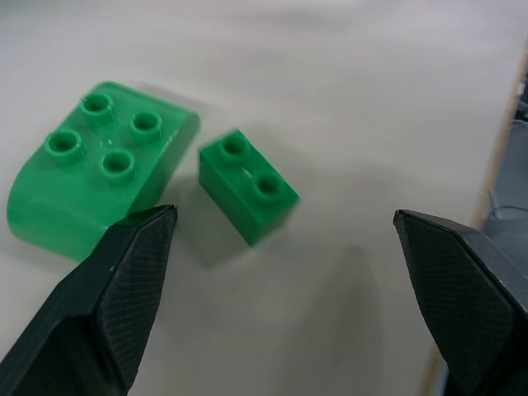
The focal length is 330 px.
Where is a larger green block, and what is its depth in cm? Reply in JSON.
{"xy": [91, 177], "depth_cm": 9.1}
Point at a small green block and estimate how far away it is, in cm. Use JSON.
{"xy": [247, 186], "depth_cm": 9.7}
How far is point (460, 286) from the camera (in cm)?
6.8
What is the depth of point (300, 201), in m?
0.11
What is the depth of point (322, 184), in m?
0.12
